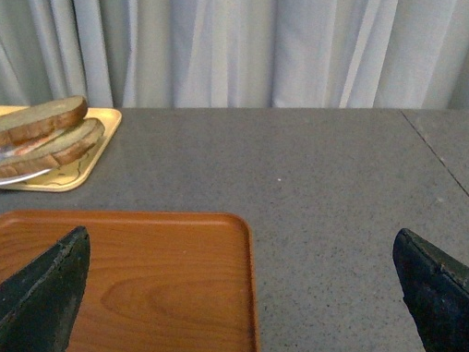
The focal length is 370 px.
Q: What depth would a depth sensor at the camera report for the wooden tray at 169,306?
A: 345 millimeters
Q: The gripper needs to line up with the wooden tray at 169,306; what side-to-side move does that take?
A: left by 48 millimeters
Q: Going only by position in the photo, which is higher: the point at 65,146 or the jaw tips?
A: the point at 65,146
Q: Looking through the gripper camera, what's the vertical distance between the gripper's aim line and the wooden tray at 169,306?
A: down by 226 millimeters
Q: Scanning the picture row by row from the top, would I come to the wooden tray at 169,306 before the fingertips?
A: no
